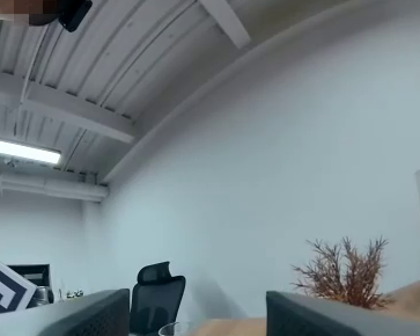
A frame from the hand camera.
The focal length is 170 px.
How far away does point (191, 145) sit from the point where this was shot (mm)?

1694 millimetres

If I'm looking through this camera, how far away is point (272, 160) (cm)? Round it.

122 centimetres

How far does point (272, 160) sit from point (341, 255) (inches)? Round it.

30 inches

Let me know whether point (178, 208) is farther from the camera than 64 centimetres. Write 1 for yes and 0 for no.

1

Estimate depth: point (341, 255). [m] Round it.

0.81 metres

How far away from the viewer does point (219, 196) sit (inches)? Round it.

55 inches

